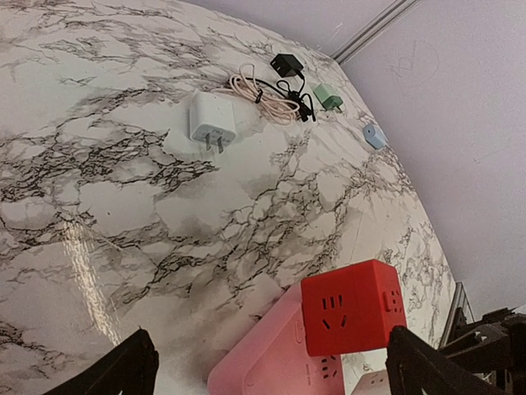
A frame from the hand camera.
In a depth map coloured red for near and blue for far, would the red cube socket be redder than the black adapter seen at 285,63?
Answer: Yes.
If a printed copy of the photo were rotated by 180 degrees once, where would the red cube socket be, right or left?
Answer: Left.
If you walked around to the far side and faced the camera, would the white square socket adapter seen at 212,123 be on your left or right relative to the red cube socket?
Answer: Right.
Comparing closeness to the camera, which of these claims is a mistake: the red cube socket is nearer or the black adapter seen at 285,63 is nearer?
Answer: The black adapter is nearer.
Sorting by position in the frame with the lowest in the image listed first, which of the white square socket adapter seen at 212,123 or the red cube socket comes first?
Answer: The red cube socket.
